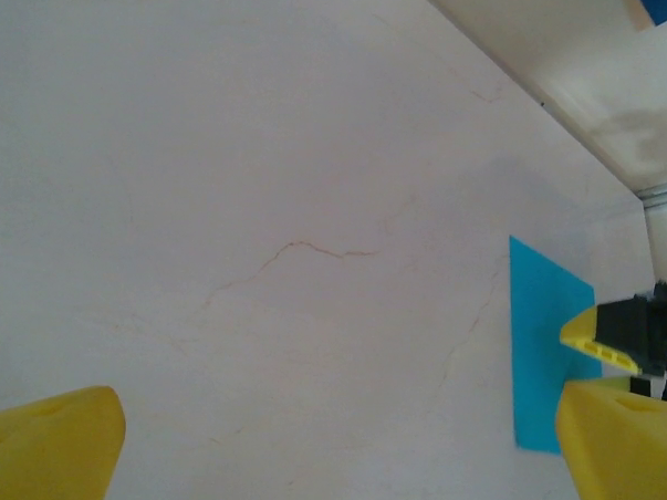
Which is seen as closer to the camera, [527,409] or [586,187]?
[527,409]

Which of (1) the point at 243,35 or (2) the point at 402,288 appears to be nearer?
(1) the point at 243,35

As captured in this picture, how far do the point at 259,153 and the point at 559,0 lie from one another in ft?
1.30

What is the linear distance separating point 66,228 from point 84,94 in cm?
6.5

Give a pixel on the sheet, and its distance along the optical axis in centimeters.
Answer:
[538,367], 41.1 centimeters

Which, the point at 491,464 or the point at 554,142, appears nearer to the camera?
the point at 491,464

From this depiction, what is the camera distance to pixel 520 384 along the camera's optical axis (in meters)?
0.39

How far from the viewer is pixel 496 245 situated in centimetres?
40.8

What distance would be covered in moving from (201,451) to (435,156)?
0.941 ft

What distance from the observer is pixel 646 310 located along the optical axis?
344 mm

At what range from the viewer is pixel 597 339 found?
1.134 feet

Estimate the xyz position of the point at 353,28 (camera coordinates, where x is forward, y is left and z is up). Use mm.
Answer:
(339, -16, 174)

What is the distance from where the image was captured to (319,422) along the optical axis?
0.804ft

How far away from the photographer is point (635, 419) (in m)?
0.07

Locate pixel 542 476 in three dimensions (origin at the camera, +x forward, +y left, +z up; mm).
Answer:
(379, -183, -198)

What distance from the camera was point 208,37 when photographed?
0.25 m

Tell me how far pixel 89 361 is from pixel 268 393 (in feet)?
0.29

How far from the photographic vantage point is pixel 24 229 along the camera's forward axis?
0.573ft
